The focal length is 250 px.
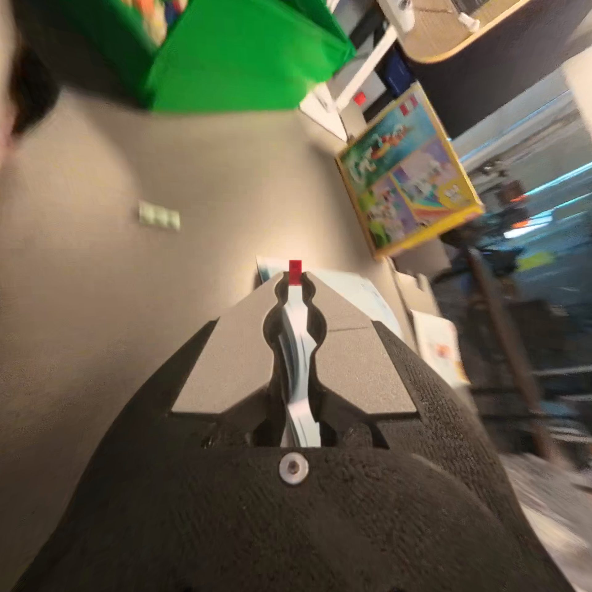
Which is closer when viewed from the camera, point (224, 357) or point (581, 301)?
point (224, 357)

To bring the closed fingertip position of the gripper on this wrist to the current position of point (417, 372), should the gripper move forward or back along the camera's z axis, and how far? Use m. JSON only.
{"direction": "back", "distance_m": 0.078}

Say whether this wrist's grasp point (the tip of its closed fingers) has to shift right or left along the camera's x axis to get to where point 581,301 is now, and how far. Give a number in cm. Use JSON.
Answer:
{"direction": "right", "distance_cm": 497.2}

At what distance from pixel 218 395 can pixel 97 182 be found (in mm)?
156

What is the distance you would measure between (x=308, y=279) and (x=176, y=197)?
127 millimetres

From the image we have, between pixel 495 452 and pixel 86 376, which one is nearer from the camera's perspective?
pixel 495 452

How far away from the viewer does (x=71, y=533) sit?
0.045 metres

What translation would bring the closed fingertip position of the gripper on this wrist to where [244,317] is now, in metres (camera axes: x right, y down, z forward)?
(-0.020, 0.022, -0.055)

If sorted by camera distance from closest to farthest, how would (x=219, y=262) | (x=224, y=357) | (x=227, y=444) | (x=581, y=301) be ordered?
(x=227, y=444), (x=224, y=357), (x=219, y=262), (x=581, y=301)

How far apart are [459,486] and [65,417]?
141mm

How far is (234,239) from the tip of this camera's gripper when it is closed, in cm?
7.8

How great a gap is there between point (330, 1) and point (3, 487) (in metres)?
0.676

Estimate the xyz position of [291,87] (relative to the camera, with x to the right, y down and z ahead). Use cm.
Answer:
(-0.5, -24.9, 29.6)

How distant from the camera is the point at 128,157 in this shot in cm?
16.6

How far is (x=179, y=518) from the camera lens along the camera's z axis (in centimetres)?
4.4

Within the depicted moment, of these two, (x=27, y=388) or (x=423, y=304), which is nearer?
(x=27, y=388)

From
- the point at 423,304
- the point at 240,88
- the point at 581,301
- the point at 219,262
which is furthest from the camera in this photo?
the point at 581,301

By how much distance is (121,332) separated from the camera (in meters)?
0.128

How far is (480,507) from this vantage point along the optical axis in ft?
0.153

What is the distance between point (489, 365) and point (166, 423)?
11.949 ft

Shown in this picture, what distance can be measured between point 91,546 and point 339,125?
595 mm

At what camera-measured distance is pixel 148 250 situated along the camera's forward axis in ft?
0.501

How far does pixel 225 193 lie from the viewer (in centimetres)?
21.6

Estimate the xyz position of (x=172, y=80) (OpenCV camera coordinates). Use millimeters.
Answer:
(-85, -148, 170)

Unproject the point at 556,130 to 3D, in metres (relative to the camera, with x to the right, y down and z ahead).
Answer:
(0.513, -0.325, 0.490)

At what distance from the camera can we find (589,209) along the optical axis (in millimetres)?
4144

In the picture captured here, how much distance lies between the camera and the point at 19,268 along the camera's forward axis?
0.363 feet
